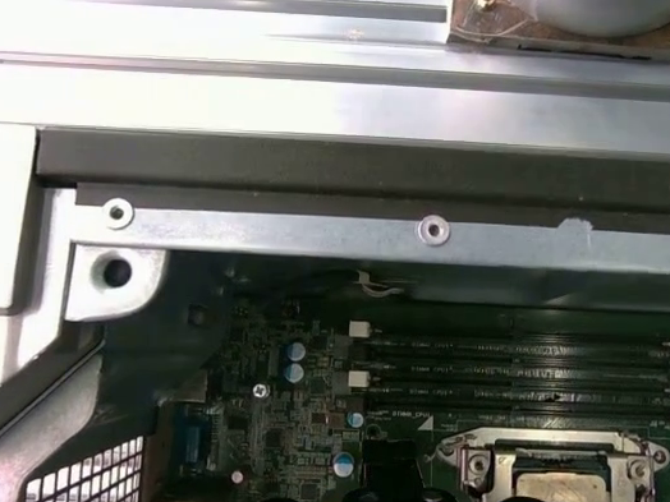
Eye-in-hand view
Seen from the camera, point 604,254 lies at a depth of eight centimetres.
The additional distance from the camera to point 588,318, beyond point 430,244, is fourteen centimetres.
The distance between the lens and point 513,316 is twenty-two centimetres.
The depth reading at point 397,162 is eight centimetres.
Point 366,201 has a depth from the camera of eight centimetres.
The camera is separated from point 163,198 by eight centimetres.
